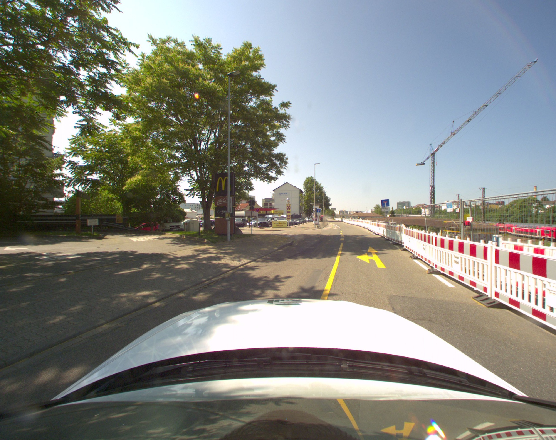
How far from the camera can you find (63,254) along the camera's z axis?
869cm

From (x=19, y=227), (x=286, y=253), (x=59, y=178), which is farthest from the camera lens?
(x=59, y=178)

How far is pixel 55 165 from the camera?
1604cm

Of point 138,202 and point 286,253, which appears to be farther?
point 138,202

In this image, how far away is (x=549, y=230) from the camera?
2287 inches

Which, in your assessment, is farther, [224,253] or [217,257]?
[224,253]

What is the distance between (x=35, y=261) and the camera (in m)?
7.31

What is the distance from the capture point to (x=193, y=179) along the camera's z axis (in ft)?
54.5

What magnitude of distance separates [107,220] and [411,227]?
25435 millimetres

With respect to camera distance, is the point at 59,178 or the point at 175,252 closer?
the point at 175,252

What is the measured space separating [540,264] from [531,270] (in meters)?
0.20

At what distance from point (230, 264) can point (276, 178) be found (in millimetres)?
11575

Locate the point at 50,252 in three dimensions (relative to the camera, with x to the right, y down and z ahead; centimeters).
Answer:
(-1016, 142, 964)

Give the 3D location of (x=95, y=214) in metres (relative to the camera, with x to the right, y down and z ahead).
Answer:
(-20.82, -0.61, 24.56)

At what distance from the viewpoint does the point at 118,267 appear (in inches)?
254

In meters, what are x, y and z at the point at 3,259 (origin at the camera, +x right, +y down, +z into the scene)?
(-9.81, 1.39, 7.75)

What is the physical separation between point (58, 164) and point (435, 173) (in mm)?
95494

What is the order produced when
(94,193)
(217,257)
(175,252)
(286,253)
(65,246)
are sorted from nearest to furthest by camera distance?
1. (217,257)
2. (175,252)
3. (286,253)
4. (65,246)
5. (94,193)

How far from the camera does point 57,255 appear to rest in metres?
8.64

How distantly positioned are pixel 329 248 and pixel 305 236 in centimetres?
774

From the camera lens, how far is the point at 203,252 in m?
9.08

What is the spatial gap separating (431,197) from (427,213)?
276 feet

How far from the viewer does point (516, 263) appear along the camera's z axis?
3.24 metres
